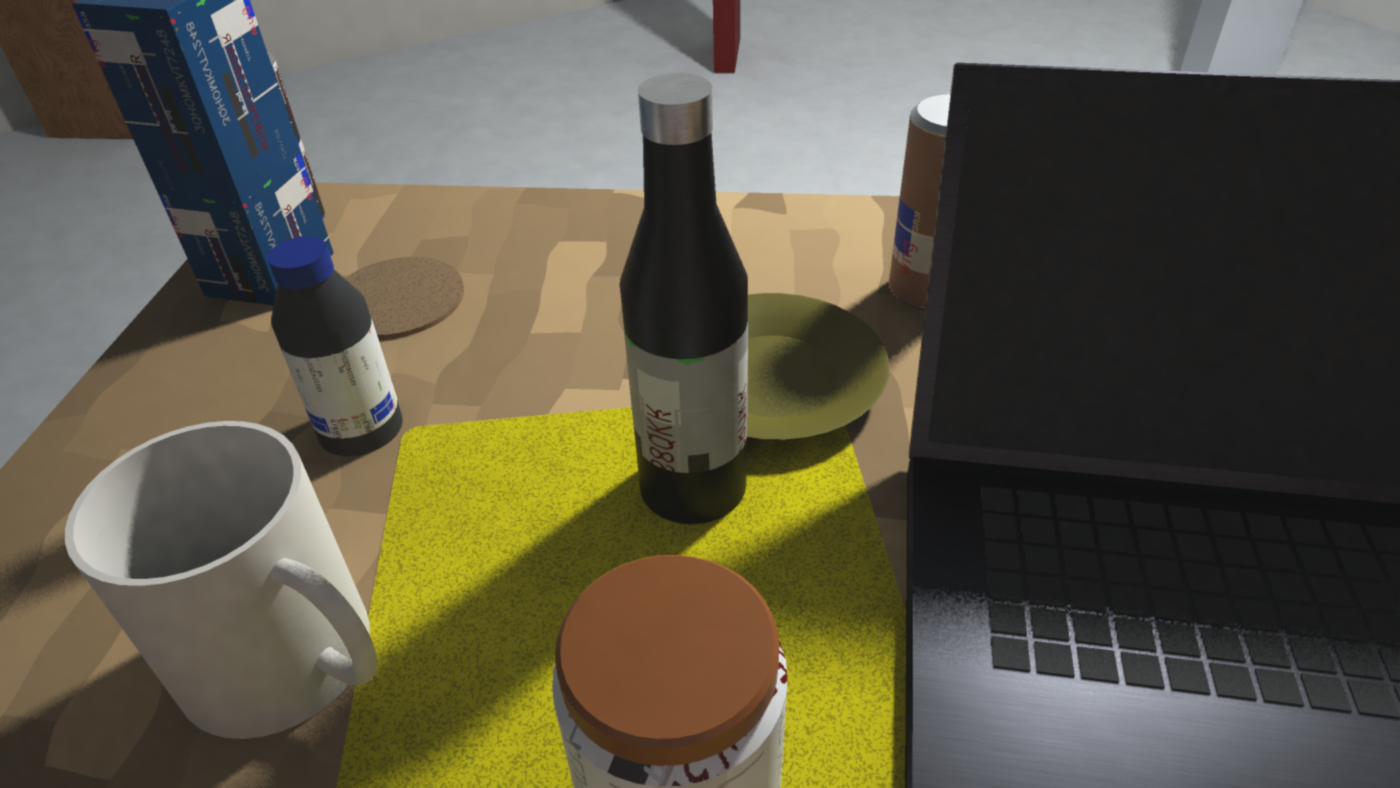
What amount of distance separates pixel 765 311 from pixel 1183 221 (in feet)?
0.841

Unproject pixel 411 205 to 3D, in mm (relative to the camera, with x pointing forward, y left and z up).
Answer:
(776, 235, 154)

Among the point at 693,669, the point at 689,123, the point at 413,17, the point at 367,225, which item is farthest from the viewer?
the point at 413,17

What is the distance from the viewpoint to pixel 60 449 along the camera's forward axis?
57.0 centimetres

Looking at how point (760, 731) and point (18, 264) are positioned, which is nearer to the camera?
point (760, 731)

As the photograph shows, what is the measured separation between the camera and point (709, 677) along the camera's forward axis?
0.306 m

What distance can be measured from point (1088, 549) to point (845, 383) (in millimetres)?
172

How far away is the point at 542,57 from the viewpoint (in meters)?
2.543

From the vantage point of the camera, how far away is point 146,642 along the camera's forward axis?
0.380 m

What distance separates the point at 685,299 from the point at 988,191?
177 mm

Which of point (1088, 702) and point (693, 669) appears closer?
point (693, 669)

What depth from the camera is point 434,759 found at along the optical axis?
41.6 cm

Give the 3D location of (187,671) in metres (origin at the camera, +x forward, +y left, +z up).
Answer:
(0.390, 0.210, -0.114)

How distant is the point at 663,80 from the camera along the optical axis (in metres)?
0.388

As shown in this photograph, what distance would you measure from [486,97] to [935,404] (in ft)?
6.871

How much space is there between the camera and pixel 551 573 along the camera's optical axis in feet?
1.608

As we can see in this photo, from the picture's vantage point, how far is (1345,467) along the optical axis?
0.493 meters

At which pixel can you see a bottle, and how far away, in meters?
(685, 315), 0.421 meters
